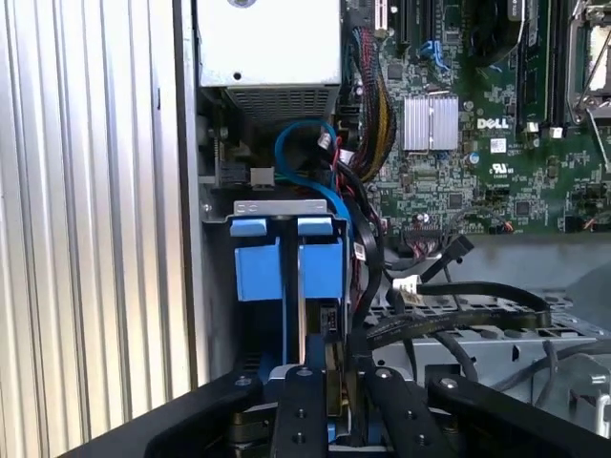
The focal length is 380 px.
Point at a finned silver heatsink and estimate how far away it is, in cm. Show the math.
Location: (430, 114)
Endpoints: (430, 94), (430, 150)
Span in the image = 150 - 94 = 56 px
Physical span ≈ 4.4 cm
Distance from the camera = focal length · physical span / span in the image = 380 · 4.4 / 56 = 29.9 cm
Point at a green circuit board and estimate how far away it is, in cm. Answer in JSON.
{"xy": [548, 180], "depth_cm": 31.4}
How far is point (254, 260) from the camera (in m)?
0.180
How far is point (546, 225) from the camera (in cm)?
32.0
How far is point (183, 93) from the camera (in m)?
0.159
